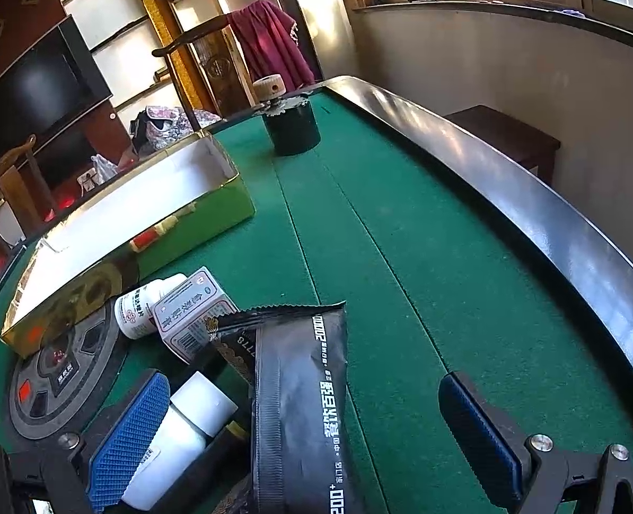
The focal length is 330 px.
[INFO] the spot at x=447, y=97 range from camera (centimeters): 115.7
[INFO] nearer the camera, the spot at x=467, y=437 or the spot at x=335, y=290: spot at x=467, y=437
[INFO] farther one between the spot at x=433, y=115 and the spot at x=155, y=95: spot at x=155, y=95
[INFO] range to the spot at x=402, y=419 (centimeters): 13.2
[INFO] the spot at x=456, y=354 distance to camera (centimeters): 14.7
